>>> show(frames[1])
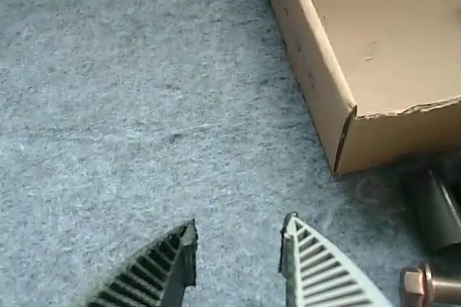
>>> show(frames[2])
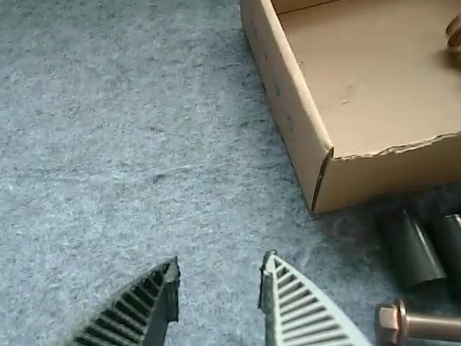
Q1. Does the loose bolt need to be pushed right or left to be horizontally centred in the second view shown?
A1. left

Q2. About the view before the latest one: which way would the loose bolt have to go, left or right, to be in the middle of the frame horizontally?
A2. left

